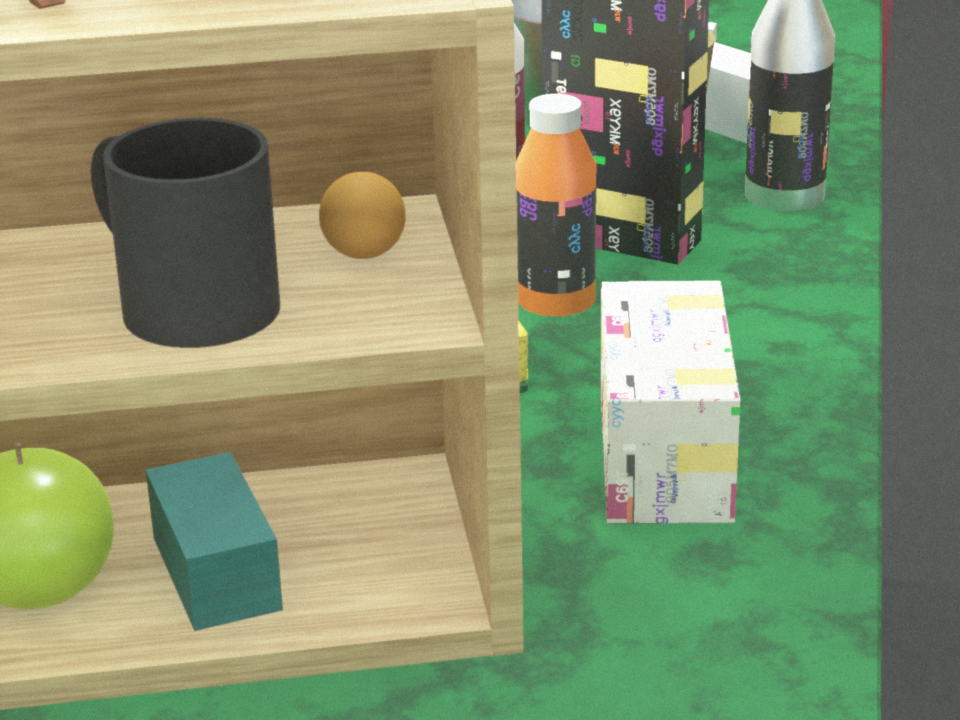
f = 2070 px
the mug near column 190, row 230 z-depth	85.5 centimeters
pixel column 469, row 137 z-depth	86.3 centimeters
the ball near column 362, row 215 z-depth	92.8 centimeters
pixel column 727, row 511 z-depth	104.6 centimeters
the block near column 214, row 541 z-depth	94.7 centimeters
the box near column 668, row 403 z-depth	101.6 centimeters
